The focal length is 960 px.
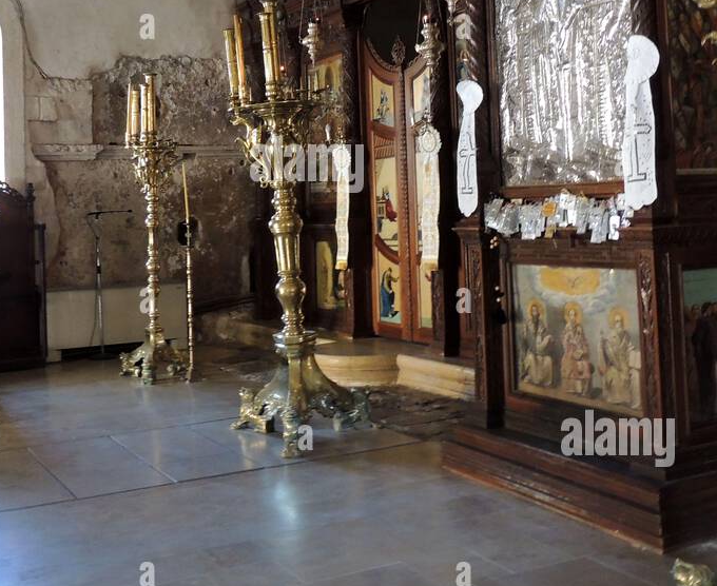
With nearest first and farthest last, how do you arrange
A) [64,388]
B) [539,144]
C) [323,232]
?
[539,144], [64,388], [323,232]

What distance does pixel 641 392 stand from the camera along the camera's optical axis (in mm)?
4071

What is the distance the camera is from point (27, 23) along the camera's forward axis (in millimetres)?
8908

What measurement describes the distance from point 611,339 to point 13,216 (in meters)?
6.25

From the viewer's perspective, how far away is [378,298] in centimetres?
844

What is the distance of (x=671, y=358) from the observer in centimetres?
394

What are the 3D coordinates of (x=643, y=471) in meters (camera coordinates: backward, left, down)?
(-3.91, -1.11, 0.69)

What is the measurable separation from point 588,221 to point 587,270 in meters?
0.25

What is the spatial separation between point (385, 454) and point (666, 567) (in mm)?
1928

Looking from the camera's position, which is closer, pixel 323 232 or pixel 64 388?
pixel 64 388

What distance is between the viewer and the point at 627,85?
3.93m

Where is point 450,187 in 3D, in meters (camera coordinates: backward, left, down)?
(-7.12, -0.68, -0.79)

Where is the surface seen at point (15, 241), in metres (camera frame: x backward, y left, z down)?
(-8.74, 3.18, -0.47)

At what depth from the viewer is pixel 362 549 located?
12.1 ft

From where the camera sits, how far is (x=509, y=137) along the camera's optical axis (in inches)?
183

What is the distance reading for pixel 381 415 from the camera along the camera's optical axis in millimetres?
6195

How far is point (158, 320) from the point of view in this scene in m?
8.09

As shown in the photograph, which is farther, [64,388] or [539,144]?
[64,388]

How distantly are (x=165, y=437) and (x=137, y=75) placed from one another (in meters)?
4.97

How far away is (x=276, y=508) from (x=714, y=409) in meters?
1.88

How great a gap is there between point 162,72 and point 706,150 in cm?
676

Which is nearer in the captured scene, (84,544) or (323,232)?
(84,544)

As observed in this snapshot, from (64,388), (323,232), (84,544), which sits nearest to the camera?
(84,544)
